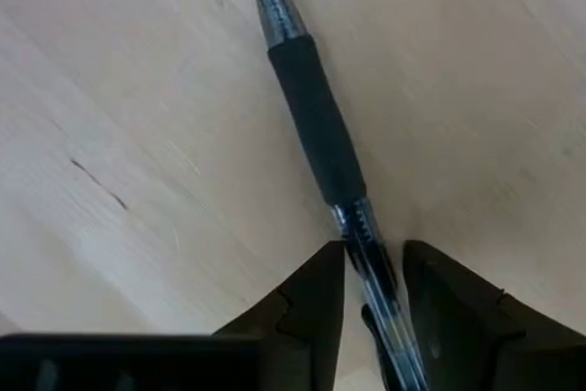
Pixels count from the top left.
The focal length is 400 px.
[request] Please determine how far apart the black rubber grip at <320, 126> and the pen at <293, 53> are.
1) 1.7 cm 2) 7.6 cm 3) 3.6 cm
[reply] 1)
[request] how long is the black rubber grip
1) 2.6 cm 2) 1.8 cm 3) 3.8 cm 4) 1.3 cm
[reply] 3)
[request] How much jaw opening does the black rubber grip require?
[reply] 1.0 cm
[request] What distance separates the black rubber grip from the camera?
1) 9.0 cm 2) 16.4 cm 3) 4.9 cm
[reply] 1)
